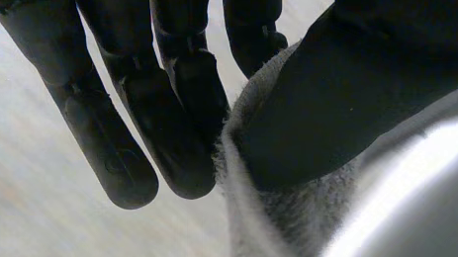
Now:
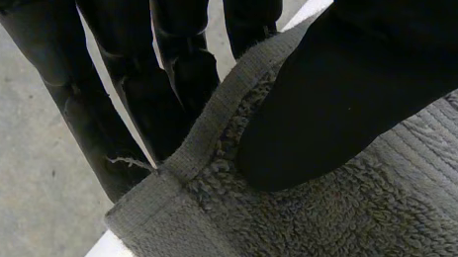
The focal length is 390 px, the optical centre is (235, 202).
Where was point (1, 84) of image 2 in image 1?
[144, 248]
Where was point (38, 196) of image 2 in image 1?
out of view
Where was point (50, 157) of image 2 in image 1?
out of view
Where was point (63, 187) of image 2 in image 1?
out of view
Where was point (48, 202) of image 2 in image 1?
out of view
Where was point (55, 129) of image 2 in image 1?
out of view
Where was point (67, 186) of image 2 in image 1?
out of view
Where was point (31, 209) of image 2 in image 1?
out of view
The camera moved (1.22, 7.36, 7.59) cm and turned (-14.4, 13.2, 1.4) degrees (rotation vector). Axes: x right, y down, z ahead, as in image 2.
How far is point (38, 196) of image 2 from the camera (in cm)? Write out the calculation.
Same point in image 1: out of view, so can't triangulate
Estimated depth ≈ 48.4 cm
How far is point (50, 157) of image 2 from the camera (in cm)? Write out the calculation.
Same point in image 1: out of view, so can't triangulate
Estimated depth ≈ 48.9 cm
